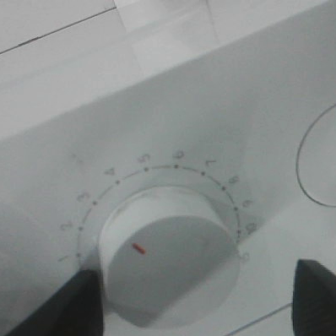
Reaching the timer knob near (169, 265) means the fingers travel 5 mm to the left, 15 mm up and 8 mm back.
